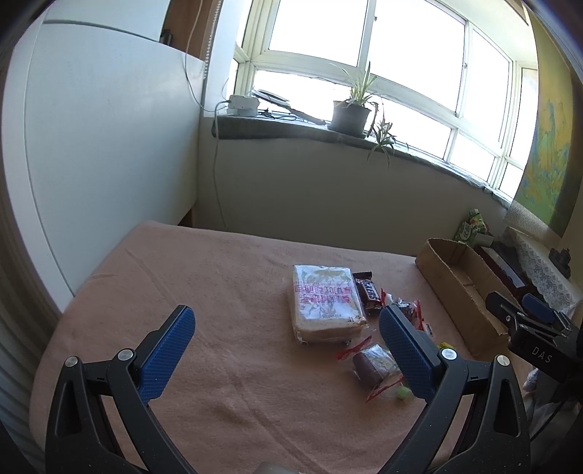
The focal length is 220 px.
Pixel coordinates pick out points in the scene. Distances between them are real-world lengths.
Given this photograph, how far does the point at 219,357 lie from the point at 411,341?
211 millimetres

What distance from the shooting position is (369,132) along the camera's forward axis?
26.02 inches

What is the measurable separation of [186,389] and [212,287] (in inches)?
6.16

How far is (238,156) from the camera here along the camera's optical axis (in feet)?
2.337

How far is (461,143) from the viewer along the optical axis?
1.305 metres

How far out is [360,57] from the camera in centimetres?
104.3

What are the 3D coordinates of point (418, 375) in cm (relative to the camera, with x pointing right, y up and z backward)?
(4.8, -4.9, -6.1)

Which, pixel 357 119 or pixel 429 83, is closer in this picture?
pixel 357 119

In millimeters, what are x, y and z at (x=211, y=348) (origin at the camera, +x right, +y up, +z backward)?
(-85, -121, -225)

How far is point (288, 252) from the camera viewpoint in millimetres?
404

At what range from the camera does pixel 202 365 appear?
0.669 ft

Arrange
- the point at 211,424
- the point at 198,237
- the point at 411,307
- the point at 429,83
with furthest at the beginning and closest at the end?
the point at 429,83 > the point at 198,237 > the point at 411,307 > the point at 211,424

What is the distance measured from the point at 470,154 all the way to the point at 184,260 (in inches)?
85.62

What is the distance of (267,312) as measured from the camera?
288mm

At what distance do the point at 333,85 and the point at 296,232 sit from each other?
105.7cm

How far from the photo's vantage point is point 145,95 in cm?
30.9

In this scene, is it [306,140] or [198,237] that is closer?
[198,237]

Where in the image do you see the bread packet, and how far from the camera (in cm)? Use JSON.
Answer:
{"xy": [326, 303], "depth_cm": 25.4}
